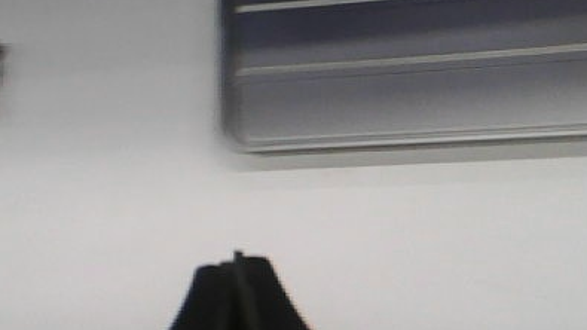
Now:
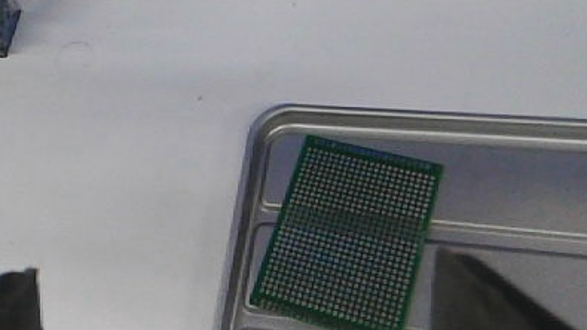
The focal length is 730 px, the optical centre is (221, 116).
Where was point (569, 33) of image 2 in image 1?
out of view
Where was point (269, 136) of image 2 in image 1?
out of view
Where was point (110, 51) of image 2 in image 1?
out of view
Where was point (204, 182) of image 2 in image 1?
[189, 2]
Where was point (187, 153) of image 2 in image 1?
out of view
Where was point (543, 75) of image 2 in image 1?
out of view
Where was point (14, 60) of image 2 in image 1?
out of view
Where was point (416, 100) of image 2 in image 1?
out of view
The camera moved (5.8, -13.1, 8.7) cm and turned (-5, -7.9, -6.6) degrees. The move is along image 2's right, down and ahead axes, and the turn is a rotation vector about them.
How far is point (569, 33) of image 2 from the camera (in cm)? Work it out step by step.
In image 1: out of view, so can't triangulate
Depth ≈ 32.8 cm
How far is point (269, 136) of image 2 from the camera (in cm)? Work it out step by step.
In image 1: out of view, so can't triangulate
Depth ≈ 33.1 cm
